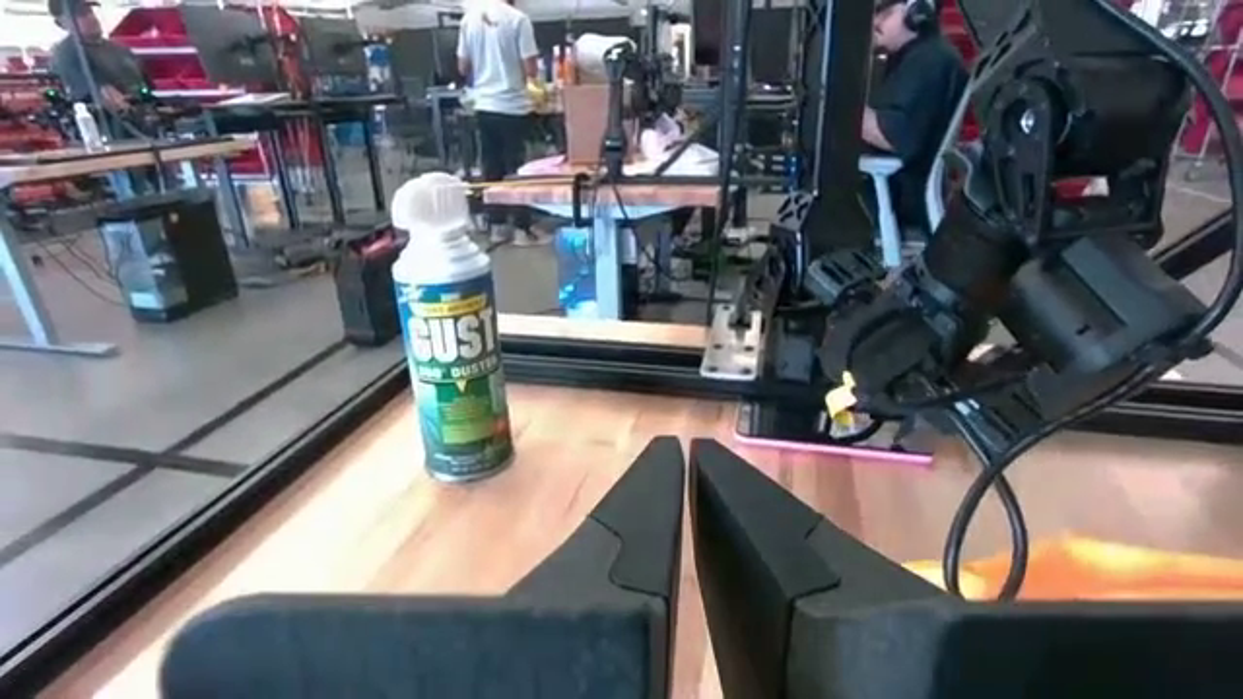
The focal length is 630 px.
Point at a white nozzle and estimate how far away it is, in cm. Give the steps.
Pixel: (430, 210)
Edges: (390, 207), (466, 203)
Apparent size = √((466 - 390)² + (207 - 203)²) = 76 px
Physical size ≈ 4.7 cm
Distance from the camera = focal length × physical size / apparent size = 630 × 4.7 / 76 = 39.0 cm
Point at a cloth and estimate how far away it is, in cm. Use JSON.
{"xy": [917, 133], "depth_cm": 201.8}
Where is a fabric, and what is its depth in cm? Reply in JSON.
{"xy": [113, 61], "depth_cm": 319.5}
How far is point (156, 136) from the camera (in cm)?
323.3
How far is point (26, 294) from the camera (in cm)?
267.7
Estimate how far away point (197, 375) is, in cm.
251.8
